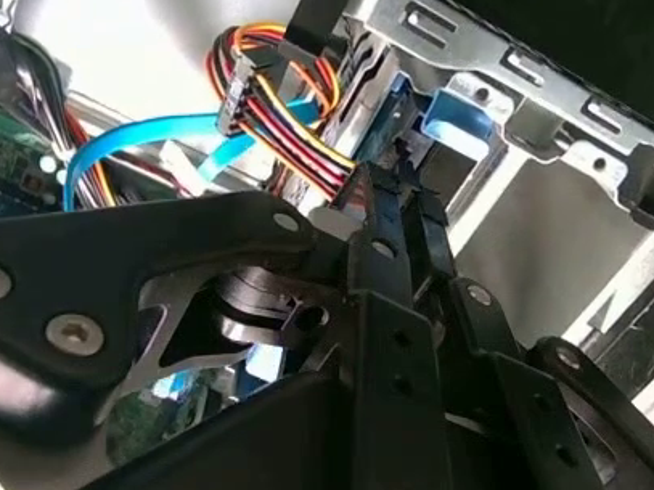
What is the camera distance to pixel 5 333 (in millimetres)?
67

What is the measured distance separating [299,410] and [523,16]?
0.09 meters

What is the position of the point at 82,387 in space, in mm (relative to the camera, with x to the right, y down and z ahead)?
(-26, 15, 67)

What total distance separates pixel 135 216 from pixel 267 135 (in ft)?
0.22

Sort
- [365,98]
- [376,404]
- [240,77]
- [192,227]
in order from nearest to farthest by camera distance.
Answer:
[376,404] < [192,227] < [240,77] < [365,98]

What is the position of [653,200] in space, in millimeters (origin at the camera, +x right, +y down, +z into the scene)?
(78, -11, 149)

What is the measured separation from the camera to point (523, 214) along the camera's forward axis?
274 millimetres

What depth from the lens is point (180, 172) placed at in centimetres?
26.4

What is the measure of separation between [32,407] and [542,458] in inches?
2.41

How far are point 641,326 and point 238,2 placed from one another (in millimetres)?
223

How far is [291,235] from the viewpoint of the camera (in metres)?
0.11

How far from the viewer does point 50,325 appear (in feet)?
0.23

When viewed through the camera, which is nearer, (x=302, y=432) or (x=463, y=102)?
(x=302, y=432)

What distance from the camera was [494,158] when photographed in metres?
0.16

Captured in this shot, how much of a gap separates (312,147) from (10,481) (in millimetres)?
106

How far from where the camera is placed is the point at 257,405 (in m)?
0.08

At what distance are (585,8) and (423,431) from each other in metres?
0.09

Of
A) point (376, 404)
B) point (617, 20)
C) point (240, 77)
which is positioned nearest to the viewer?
point (376, 404)

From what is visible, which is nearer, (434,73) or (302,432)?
(302,432)

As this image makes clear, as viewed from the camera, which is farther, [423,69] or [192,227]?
[423,69]

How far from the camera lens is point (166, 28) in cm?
29.9

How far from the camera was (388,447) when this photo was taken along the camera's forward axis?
0.233 ft

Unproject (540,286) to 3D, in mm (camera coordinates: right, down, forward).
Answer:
(80, 16, 237)
